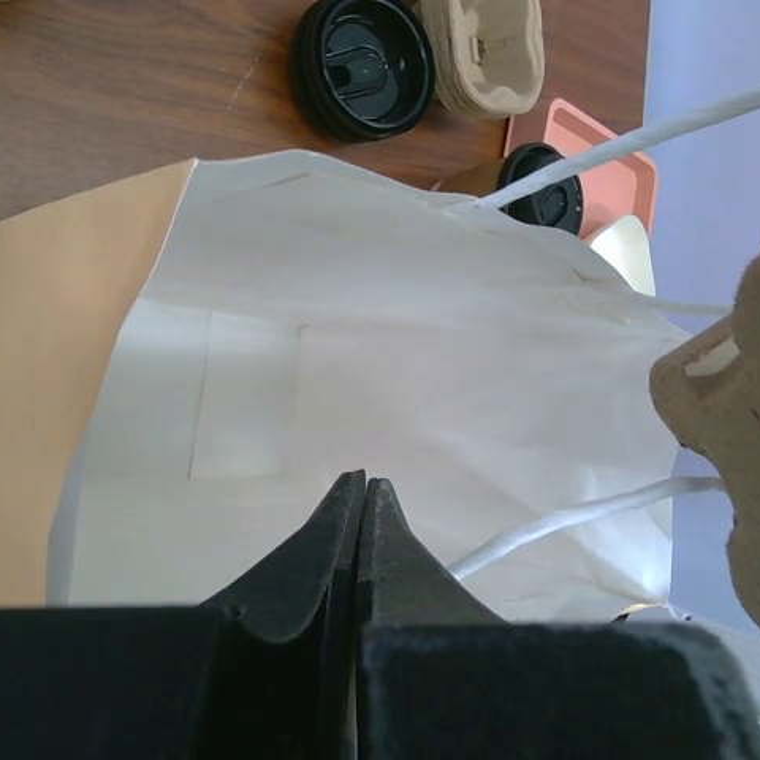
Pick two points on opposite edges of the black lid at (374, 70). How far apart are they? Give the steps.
Real size ≈ 9.5 cm
Opposite edges: (290, 70), (433, 70)
Size in pixels = 433 − 290 = 143 px
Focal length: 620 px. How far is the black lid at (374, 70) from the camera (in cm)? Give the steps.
Depth = focal length × real size ÷ size in pixels = 620 × 9.5 ÷ 143 = 41.2 cm
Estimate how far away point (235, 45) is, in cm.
37.3
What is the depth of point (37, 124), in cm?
30.8
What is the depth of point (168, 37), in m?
0.346
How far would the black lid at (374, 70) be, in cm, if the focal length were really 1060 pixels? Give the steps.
Depth = focal length × real size ÷ size in pixels = 1060 × 9.5 ÷ 143 = 70.4 cm
